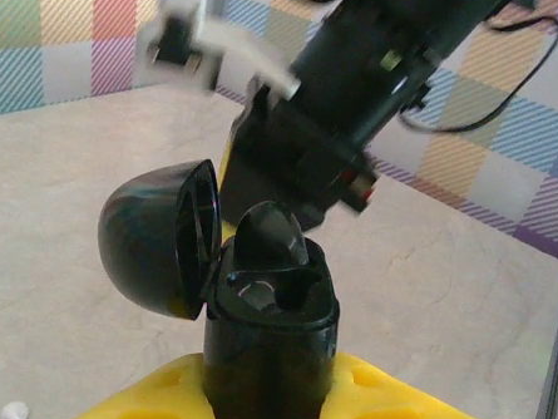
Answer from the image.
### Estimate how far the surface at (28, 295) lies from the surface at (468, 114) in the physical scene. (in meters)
Roughly 0.65 meters.

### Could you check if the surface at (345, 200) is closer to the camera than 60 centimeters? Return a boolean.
true

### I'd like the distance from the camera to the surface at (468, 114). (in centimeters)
Looks like 76 centimeters.

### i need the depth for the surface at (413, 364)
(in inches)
That's 17 inches.

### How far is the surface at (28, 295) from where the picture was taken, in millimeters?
Estimated at 402 millimeters.

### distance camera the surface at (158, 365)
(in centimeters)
Close to 37 centimeters.

